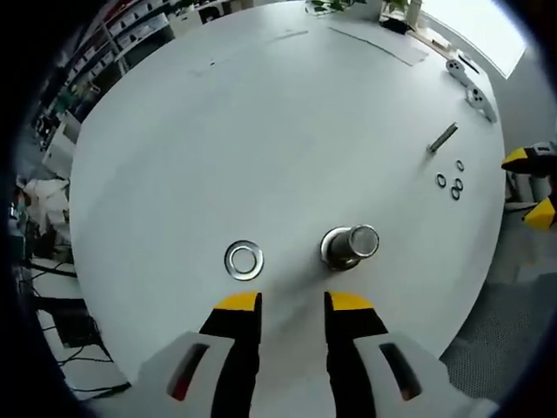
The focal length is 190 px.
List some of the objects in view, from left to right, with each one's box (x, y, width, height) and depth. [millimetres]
- metal washer: [224, 240, 40, 41]; 162 mm
- metal bolt: [321, 225, 58, 45]; 105 mm
- small black ring: [436, 172, 10, 16]; 172 mm

